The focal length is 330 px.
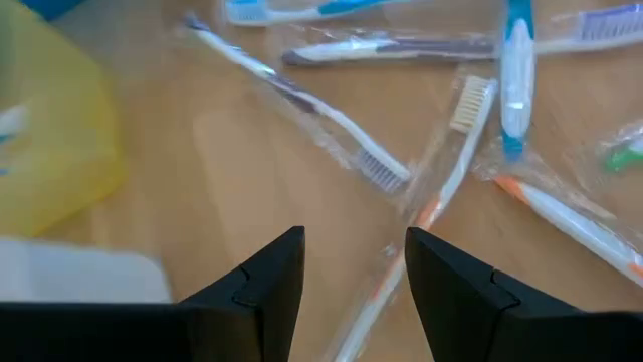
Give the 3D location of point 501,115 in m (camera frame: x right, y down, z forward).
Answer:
(0.084, -0.033, 0.153)

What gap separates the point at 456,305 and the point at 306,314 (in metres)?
0.11

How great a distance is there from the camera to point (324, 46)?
192 millimetres

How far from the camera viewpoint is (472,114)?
160 millimetres

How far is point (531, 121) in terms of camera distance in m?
0.16

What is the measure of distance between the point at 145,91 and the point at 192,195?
0.09 m

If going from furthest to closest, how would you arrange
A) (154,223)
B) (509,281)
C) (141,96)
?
(141,96) > (154,223) > (509,281)

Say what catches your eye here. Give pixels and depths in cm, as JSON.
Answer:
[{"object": "orange-and-white toothbrush", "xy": [457, 175], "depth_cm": 15.8}]

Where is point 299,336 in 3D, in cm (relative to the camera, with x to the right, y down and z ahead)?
(-1.3, 8.0, 17.0)

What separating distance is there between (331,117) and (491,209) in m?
0.10

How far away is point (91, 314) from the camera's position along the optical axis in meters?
0.04

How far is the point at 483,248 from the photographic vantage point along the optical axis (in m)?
0.15

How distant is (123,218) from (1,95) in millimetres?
149

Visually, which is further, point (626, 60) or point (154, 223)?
point (154, 223)

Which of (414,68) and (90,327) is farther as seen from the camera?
(414,68)

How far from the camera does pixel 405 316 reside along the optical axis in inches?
6.22

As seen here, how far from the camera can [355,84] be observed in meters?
0.19

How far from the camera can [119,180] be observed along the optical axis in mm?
221
